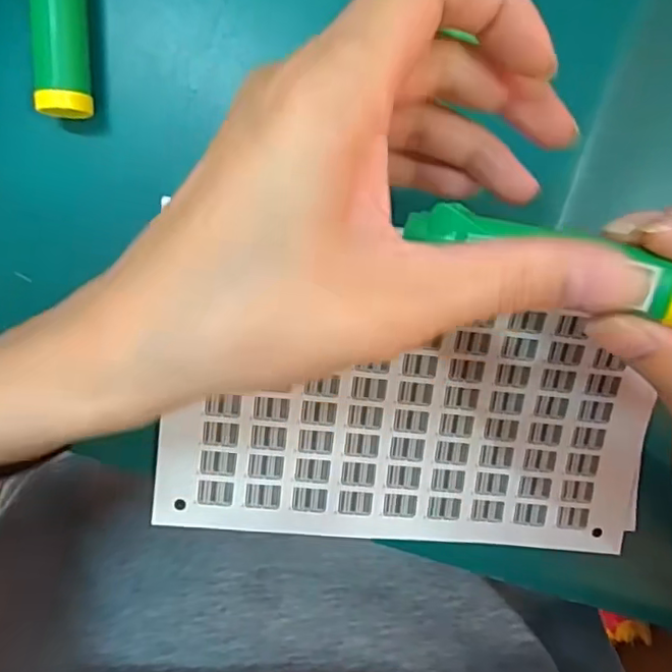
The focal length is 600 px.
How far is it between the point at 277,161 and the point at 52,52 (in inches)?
5.82

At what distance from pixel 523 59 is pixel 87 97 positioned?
6.54 inches

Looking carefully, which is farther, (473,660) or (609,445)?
(473,660)

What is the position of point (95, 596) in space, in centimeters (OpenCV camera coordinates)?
(-12.4, 13.5, 33.1)

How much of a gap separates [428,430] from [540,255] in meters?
0.135

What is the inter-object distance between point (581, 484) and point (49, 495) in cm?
29.9

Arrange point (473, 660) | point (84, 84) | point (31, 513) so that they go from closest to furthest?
point (84, 84), point (473, 660), point (31, 513)

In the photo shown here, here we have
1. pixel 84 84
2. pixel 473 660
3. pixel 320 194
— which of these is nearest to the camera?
pixel 320 194

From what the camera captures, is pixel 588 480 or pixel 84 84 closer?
pixel 84 84

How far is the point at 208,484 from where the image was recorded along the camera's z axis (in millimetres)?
265

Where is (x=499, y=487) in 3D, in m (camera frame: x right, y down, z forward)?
(0.074, 0.068, 0.266)

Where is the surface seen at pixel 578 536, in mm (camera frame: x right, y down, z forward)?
(113, 92, 270)

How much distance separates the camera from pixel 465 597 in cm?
31.7

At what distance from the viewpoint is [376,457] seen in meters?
0.264

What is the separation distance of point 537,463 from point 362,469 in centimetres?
7.8

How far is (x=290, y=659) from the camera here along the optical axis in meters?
0.290

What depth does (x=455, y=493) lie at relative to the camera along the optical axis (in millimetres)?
267

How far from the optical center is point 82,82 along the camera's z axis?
23.4cm

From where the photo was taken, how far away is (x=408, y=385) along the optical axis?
0.836ft

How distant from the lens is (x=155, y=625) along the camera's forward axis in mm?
306

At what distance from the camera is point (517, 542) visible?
0.270m

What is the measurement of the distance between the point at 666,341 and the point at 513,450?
0.384ft
